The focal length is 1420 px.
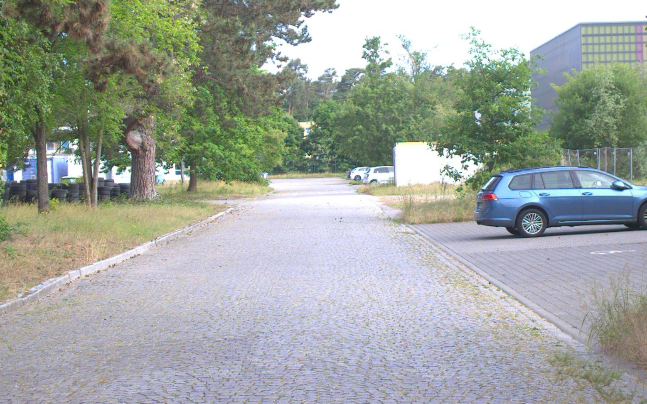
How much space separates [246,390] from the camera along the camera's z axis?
32.4ft

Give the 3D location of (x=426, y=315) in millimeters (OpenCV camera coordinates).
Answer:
(1099, 1208, 15260)

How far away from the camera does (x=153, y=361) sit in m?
11.8

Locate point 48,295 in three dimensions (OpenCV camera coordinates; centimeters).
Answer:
(-358, 120, 1853)

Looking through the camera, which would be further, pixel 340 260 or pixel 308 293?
pixel 340 260

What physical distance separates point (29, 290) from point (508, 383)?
944 cm

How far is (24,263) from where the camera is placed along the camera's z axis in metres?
20.3

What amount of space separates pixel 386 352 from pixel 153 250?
1721 cm

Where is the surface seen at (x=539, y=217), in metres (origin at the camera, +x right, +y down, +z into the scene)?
(4.61, 0.33, 30.32)

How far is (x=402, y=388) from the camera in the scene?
993 cm

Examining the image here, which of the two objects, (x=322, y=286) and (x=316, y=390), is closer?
(x=316, y=390)

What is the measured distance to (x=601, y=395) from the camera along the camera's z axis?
9.75 meters

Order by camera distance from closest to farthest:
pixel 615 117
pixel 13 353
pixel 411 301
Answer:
pixel 13 353
pixel 411 301
pixel 615 117

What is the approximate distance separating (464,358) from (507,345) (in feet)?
4.18

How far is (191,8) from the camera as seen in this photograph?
42892 mm

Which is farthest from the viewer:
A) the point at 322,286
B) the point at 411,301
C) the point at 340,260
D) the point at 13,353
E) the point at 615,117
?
the point at 615,117

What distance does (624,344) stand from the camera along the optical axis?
38.8 feet

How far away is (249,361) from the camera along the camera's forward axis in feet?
38.0

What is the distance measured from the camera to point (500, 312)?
15.9 metres

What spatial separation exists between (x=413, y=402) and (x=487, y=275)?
12688 millimetres

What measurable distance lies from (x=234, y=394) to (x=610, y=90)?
69861 millimetres

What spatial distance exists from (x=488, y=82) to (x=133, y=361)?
30994mm

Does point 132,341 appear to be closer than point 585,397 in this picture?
No
